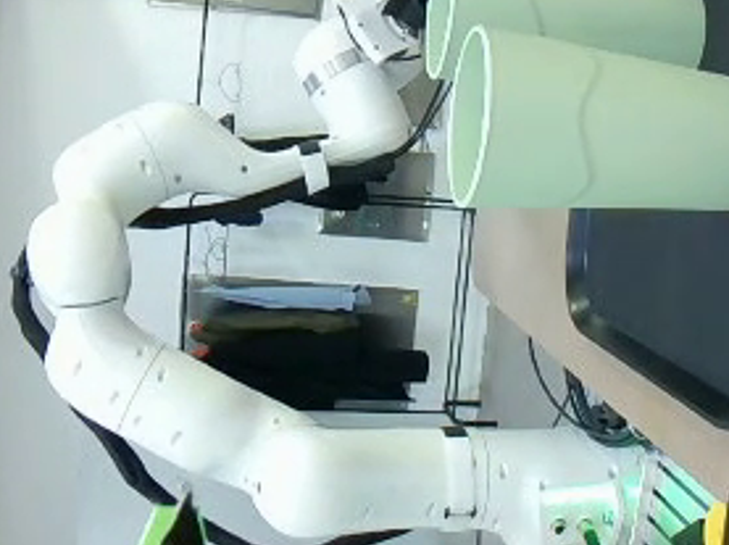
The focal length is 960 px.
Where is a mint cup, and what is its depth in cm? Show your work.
Pixel: (559, 125)
Edges: (619, 205), (620, 53)
Span in pixels = √((620 − 619)² + (205 − 53)²) = 152 px
Real span ≈ 7.2 cm
Distance = focal length × real span ÷ span in pixels = 960 × 7.2 ÷ 152 = 45.5 cm
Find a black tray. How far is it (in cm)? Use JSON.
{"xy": [688, 296], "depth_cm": 55.9}
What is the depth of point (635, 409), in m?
0.614
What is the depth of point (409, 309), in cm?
424.6
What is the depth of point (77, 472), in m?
4.178
